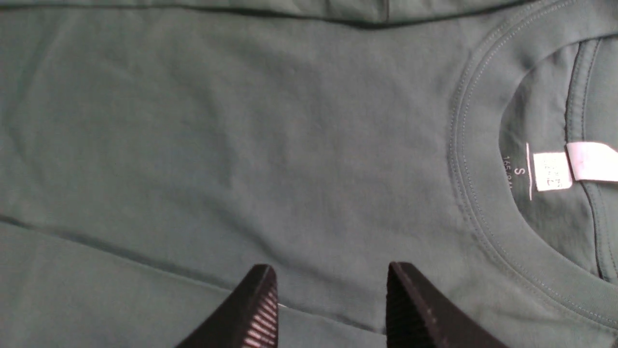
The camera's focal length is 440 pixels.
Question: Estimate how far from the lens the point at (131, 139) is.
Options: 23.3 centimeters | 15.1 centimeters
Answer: 23.3 centimeters

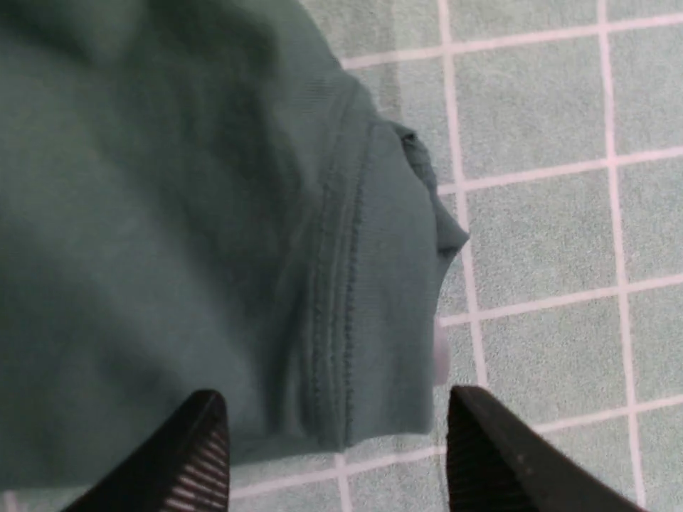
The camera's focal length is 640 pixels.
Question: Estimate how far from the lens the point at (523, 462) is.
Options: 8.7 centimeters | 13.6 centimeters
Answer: 8.7 centimeters

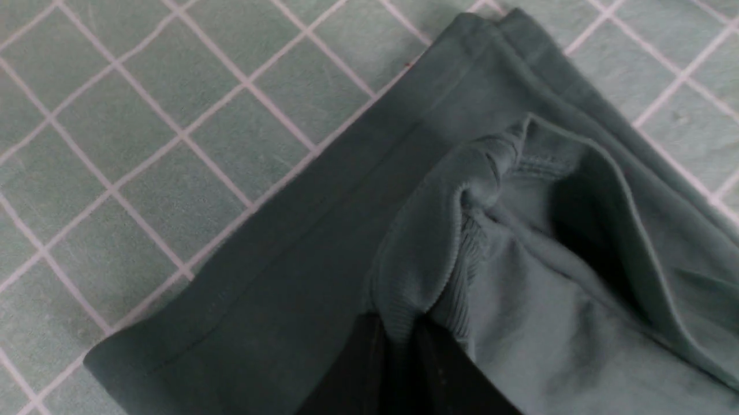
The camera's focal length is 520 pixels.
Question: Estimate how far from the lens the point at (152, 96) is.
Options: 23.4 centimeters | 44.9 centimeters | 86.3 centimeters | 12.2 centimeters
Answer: 23.4 centimeters

